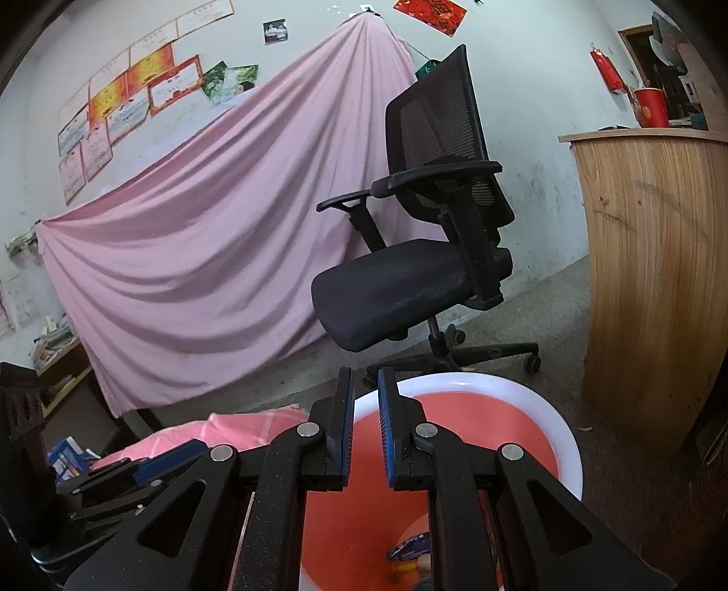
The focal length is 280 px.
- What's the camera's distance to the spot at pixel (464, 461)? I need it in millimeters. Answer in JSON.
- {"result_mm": 63}
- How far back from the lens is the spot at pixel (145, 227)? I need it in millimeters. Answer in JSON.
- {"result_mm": 836}
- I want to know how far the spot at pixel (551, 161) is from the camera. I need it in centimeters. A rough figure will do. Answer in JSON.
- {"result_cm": 111}
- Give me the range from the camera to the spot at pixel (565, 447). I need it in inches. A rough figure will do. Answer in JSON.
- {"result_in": 6}
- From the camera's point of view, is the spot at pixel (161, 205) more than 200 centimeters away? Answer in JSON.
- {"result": false}
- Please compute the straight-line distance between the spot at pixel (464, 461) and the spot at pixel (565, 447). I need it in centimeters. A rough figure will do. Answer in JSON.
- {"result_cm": 17}
